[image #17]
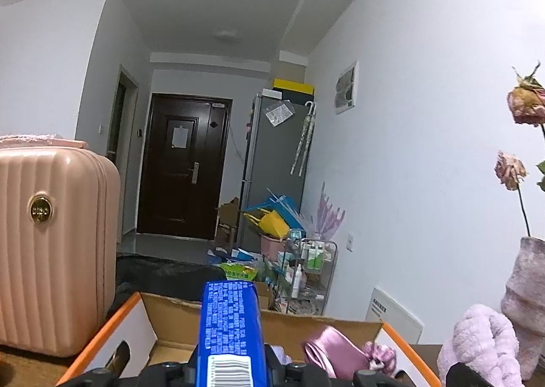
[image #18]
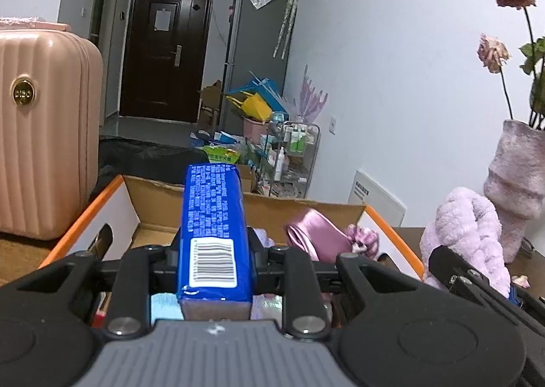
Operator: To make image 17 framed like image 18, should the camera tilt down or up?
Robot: down
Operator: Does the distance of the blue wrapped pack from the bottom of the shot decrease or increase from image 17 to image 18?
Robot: increase
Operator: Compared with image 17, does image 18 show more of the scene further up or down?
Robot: down
